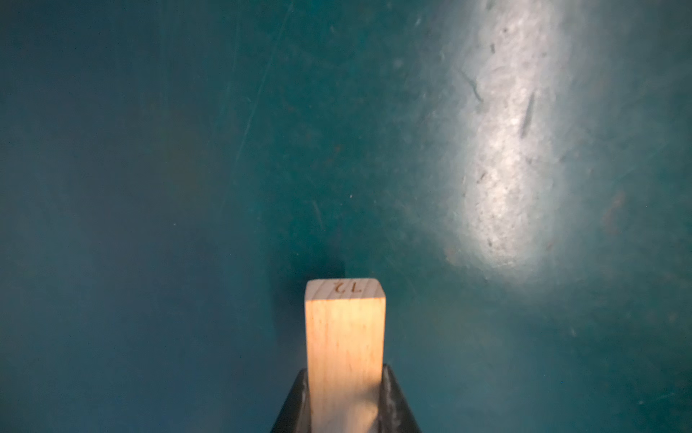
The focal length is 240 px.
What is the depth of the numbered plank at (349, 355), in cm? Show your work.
Physical span ≈ 2.4 cm
Edges: (307, 355), (382, 355)
Span in pixels = 382 - 307 = 75 px
Depth = focal length × physical span / span in pixels = 240 × 2.4 / 75 = 7.7 cm
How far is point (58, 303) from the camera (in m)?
0.12
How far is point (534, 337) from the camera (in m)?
0.11
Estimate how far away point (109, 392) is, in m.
0.13
